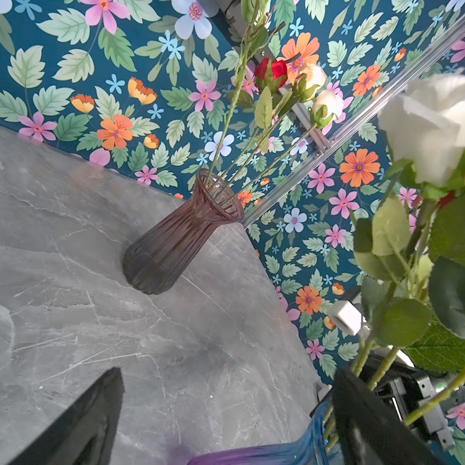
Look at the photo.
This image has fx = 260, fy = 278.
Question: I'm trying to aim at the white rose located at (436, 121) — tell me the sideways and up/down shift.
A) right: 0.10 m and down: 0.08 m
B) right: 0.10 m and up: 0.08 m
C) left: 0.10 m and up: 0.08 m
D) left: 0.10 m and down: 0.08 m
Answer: B

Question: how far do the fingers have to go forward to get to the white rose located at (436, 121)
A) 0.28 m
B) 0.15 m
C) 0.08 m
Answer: C

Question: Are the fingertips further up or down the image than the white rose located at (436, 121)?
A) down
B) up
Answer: A

